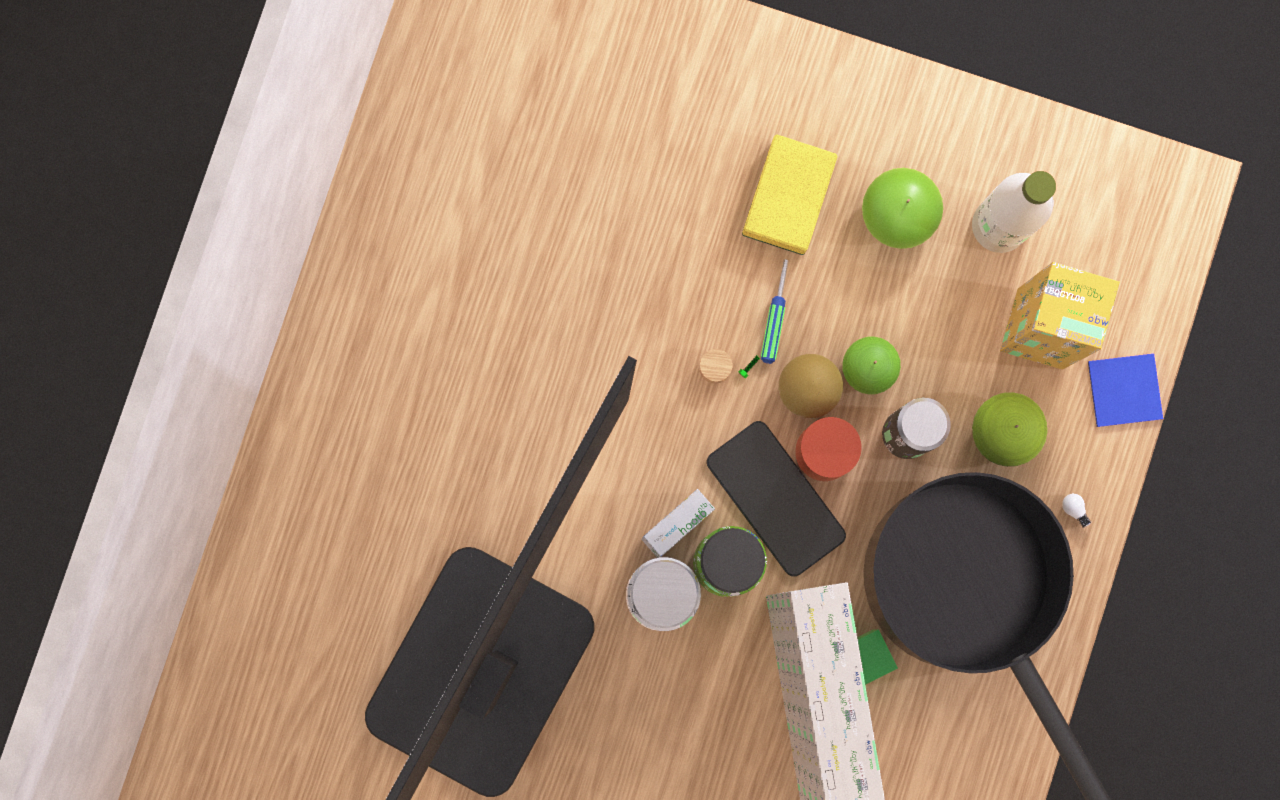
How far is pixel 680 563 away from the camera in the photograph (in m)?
2.471

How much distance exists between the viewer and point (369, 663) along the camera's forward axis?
2550mm

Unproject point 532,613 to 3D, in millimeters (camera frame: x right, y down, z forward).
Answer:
(-111, 220, 2549)

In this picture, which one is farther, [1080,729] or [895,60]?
[1080,729]

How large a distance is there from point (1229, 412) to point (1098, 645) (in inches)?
14.76

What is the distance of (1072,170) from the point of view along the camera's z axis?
261.4 centimetres

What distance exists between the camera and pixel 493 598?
254.9 centimetres

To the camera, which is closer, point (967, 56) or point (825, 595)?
point (825, 595)

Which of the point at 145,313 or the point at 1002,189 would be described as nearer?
the point at 1002,189

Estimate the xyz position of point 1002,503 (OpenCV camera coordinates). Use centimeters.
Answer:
(37.8, 10.8, 257.6)

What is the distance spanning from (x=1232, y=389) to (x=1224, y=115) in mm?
388

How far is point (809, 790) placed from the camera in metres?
2.410

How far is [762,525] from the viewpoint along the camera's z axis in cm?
256.4

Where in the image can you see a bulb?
(1076,509)

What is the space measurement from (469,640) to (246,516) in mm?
265

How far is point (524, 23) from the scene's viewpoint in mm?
2614

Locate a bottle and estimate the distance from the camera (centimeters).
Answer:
[1014,211], 244.0 centimeters

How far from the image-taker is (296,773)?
253.8cm

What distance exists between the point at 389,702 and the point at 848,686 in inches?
20.83
